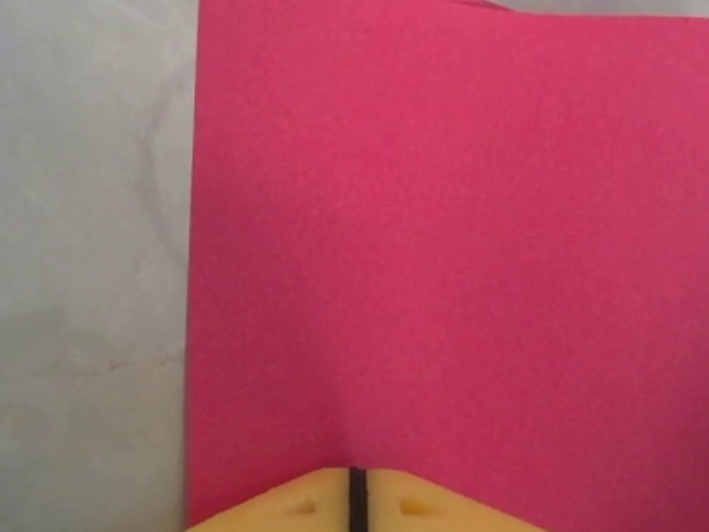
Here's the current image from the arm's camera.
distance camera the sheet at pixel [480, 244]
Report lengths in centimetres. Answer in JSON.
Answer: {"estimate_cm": 10.1}
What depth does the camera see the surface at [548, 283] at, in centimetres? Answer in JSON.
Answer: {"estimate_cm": 10.7}
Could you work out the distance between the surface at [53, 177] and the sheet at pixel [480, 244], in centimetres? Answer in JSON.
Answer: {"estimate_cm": 5.8}
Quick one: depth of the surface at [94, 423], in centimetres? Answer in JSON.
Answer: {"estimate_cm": 7.4}
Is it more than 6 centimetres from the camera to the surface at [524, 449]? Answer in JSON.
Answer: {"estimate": true}
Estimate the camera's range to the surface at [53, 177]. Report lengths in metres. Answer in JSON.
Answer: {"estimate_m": 0.068}
